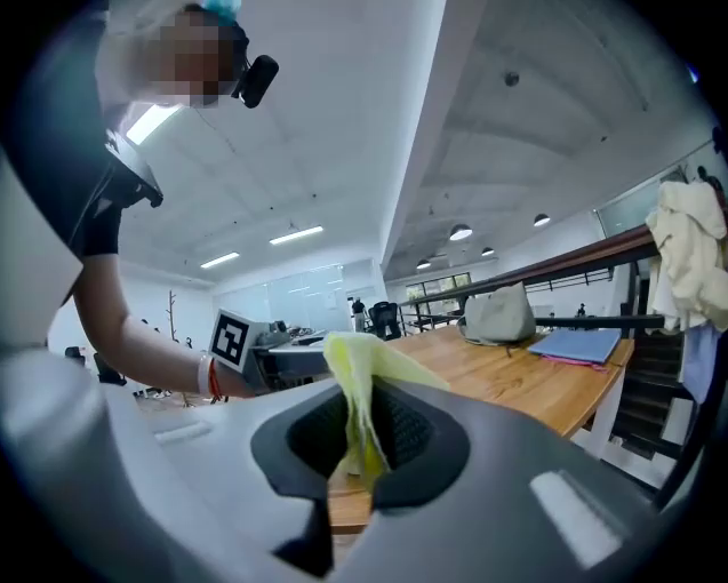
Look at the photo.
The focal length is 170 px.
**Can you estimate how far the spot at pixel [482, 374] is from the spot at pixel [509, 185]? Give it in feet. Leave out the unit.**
20.0

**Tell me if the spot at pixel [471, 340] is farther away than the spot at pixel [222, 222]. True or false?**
false

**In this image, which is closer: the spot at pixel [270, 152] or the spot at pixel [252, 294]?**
spot at pixel [270, 152]

